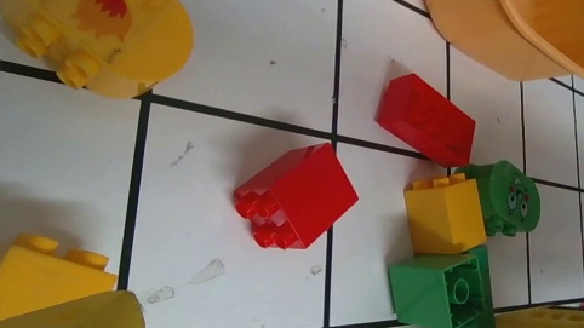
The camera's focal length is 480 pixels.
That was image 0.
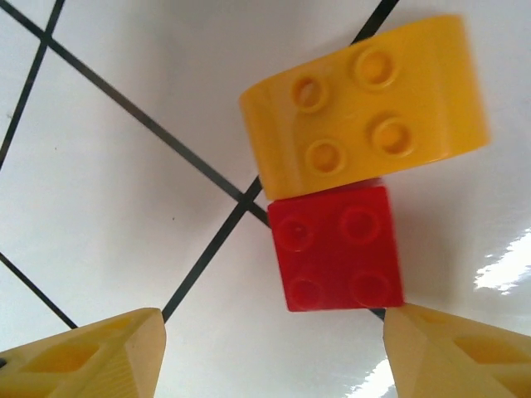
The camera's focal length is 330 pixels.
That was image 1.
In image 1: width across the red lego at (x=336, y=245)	30 mm
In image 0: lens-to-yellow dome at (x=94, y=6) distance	159 mm
